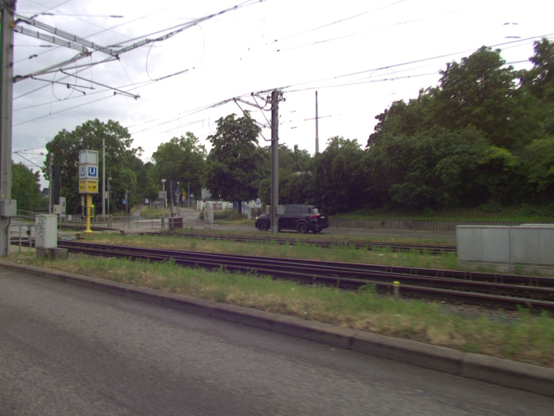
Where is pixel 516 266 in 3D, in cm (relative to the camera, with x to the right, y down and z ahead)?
(556, 132, 1042)

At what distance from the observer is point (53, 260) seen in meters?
9.35

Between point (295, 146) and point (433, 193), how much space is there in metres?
10.8

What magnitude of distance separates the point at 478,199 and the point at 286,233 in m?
12.9

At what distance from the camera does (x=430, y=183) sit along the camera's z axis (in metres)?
28.8

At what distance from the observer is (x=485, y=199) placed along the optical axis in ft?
94.0

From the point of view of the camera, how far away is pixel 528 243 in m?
10.3

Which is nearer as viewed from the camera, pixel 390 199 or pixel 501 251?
pixel 501 251

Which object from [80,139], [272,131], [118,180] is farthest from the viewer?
[80,139]

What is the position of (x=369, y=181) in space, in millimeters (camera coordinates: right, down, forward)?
(6907, -1927, 31992)

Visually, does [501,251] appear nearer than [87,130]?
Yes

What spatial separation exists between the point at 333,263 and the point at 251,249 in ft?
13.6

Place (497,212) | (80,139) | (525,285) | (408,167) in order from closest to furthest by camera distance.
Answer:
(525,285) → (497,212) → (408,167) → (80,139)

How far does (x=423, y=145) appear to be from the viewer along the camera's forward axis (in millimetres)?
28435

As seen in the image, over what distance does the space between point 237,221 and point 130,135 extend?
3305 centimetres

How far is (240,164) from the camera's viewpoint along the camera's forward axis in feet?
143

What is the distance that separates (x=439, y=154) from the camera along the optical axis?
1081 inches

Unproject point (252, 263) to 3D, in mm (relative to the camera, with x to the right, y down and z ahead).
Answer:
(-720, 1506, 11480)

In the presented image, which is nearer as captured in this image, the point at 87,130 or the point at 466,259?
the point at 466,259

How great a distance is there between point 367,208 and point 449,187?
600 cm

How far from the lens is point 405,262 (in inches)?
453

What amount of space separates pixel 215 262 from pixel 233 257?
153cm

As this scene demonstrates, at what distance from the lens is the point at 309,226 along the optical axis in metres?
24.9
